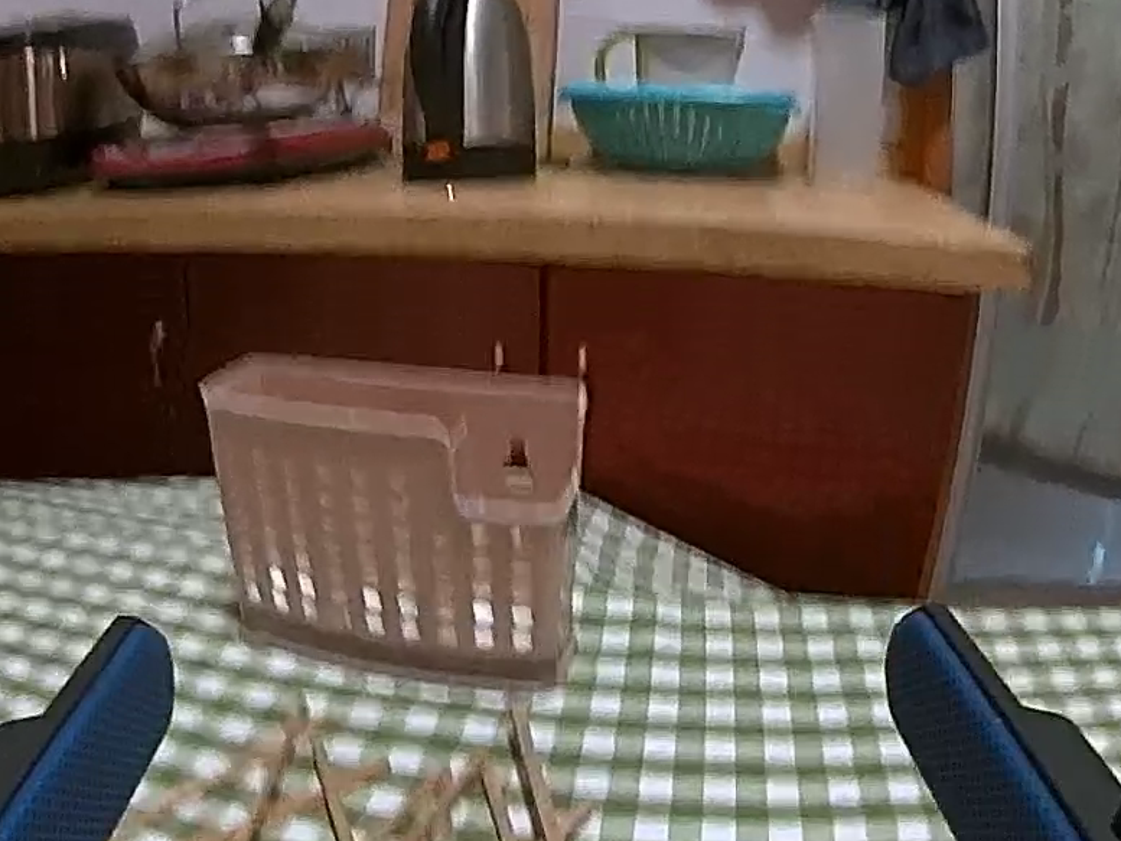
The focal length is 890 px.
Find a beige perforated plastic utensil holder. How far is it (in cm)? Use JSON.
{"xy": [394, 509], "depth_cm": 40.6}
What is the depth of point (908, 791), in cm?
34.8
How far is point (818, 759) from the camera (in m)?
0.376
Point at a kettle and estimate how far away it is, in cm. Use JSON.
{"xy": [466, 124], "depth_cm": 88.1}
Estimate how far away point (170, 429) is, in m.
0.892
